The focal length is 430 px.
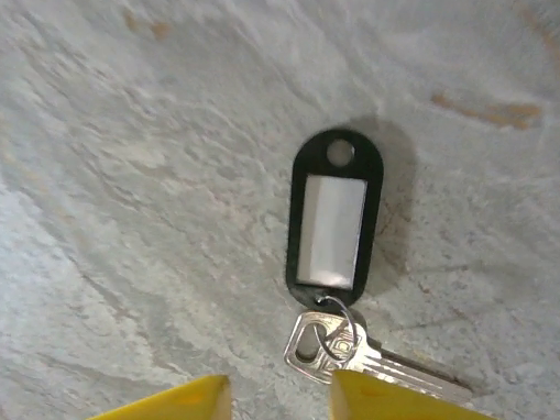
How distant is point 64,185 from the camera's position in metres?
0.122

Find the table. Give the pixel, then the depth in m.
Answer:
[87,133], 0.116 m

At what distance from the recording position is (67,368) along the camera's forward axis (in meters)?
0.145

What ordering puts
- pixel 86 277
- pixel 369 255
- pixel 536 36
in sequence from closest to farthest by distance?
pixel 536 36, pixel 369 255, pixel 86 277

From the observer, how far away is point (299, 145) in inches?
4.16

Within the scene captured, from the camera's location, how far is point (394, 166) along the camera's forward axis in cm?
10.3

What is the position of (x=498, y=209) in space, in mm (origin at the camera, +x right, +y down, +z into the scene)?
(51, 0, 101)

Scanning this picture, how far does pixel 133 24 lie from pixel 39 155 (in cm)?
4.7

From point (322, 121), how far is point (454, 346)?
0.229 feet

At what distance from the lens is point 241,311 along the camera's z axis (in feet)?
0.407

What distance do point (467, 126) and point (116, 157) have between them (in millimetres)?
88

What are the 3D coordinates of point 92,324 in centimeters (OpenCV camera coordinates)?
(-6.1, 3.7, 13.7)

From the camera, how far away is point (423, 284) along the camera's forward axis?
0.110 metres

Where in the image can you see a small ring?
(333, 335)

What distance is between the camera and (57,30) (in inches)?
4.28

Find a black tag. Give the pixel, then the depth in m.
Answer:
[331, 213], 0.109 m

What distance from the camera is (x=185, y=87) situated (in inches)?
4.21

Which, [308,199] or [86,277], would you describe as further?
[86,277]

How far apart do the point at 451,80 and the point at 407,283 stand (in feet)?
0.164

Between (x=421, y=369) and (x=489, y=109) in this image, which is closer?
(x=489, y=109)
